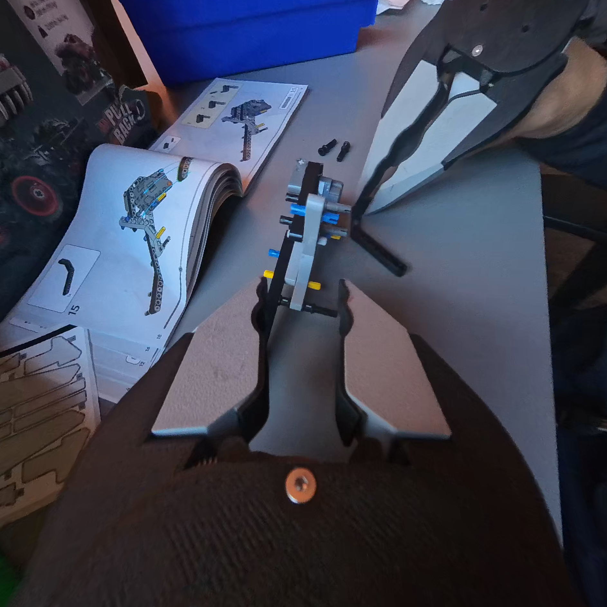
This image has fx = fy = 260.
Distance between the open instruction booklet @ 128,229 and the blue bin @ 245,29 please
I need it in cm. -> Approx. 29.6 cm
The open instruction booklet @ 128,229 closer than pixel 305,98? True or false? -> True
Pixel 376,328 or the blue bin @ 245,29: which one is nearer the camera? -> Pixel 376,328
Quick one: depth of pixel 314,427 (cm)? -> Approx. 15.2 cm
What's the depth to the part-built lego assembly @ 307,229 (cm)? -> Approx. 13.8 cm
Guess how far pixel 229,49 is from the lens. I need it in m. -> Approx. 0.323 m
